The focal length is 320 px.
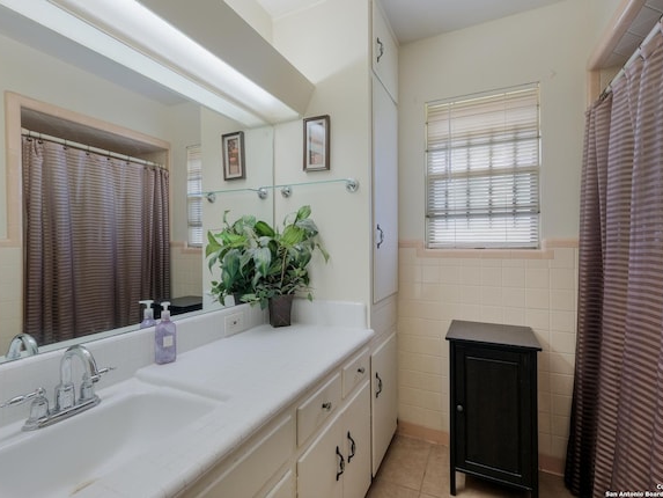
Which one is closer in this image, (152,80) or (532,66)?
(152,80)

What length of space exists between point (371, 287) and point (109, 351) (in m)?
1.16

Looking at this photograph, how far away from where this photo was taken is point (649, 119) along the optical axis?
1.12 metres

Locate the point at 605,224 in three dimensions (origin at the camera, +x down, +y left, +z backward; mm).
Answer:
(-115, -1274, -1454)

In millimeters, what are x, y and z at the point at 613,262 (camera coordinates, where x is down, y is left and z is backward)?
(59, -1244, -1379)

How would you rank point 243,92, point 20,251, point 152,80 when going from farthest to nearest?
point 243,92 → point 152,80 → point 20,251

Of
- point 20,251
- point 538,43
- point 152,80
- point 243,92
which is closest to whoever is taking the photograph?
point 20,251

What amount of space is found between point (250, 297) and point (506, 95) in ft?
6.46

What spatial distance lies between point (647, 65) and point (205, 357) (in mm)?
1984

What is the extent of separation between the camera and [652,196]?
112 centimetres

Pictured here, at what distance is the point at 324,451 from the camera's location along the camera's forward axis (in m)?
1.18

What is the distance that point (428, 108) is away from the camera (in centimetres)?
217

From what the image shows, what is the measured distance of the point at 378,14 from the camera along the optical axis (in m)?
1.81

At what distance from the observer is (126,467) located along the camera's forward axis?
25.6 inches

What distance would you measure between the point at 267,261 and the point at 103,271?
65 cm

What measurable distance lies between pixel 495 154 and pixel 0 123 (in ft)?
7.50

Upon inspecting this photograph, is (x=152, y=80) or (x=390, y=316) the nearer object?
(x=152, y=80)

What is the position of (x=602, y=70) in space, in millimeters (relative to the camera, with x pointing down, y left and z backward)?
(-975, -1478, -1709)

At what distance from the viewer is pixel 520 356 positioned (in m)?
1.60

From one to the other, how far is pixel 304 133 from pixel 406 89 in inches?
34.8

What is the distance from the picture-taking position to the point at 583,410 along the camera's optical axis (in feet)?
5.35

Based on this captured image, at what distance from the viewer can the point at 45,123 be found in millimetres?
1015
